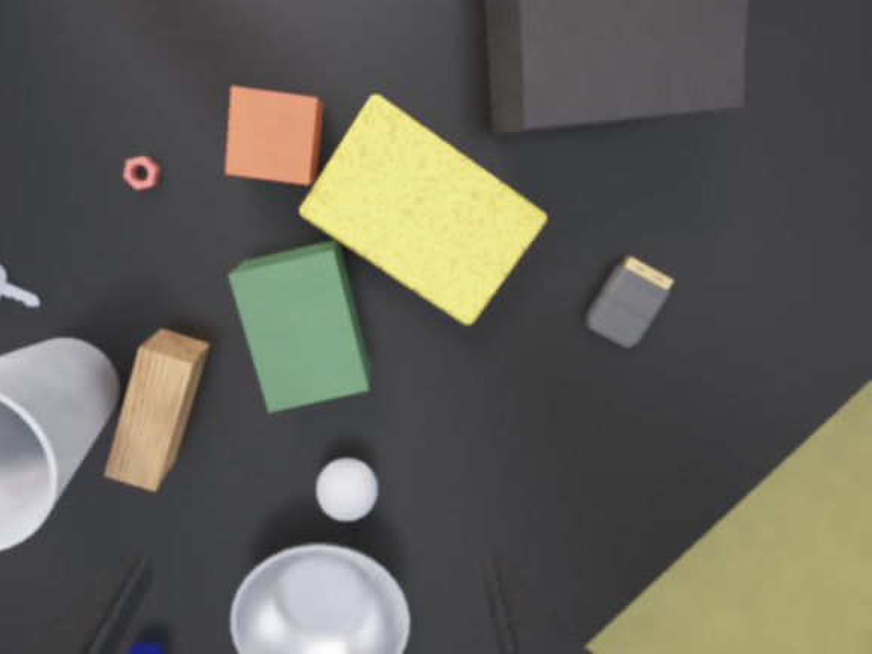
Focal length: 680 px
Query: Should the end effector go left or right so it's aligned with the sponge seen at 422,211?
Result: right
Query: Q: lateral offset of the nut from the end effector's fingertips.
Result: left by 13cm
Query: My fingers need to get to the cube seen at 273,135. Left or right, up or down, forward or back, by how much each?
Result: left by 4cm; up by 9cm; forward by 22cm
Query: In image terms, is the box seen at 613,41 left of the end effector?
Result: no
